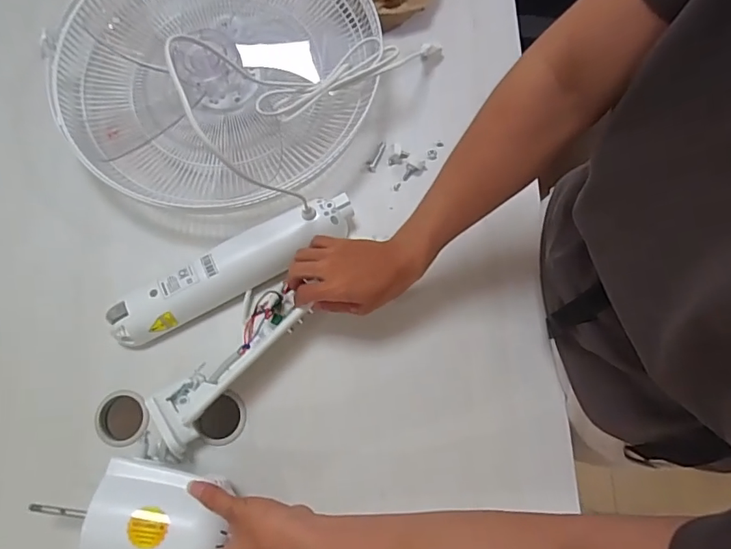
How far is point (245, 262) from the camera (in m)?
0.619
